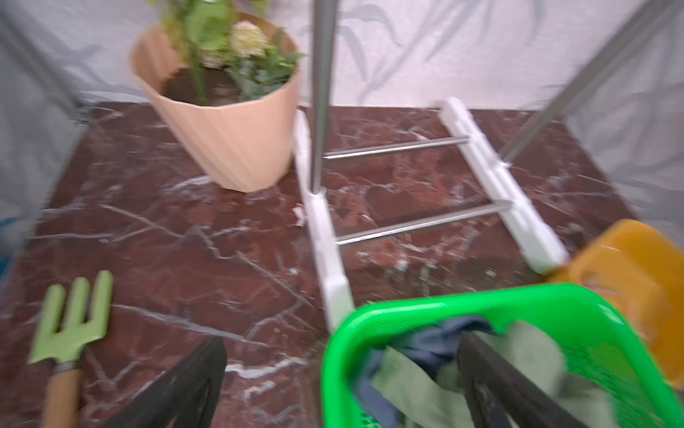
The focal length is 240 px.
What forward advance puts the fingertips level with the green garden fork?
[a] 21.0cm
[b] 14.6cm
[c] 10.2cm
b
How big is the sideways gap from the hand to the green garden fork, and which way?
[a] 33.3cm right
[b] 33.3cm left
b
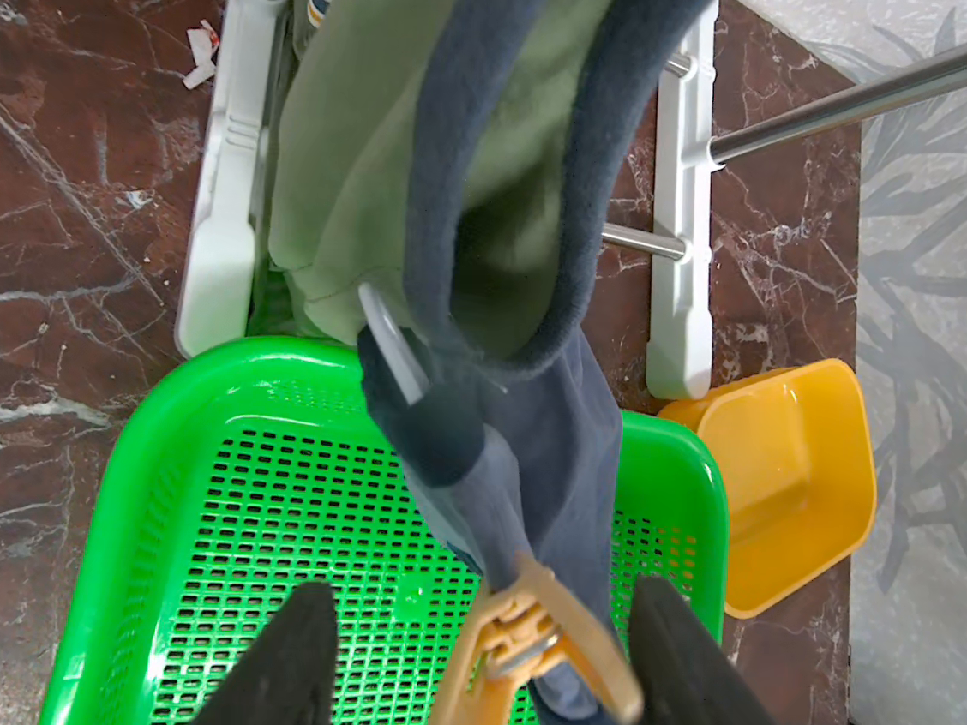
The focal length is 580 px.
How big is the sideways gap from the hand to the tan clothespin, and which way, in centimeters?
0.7cm right
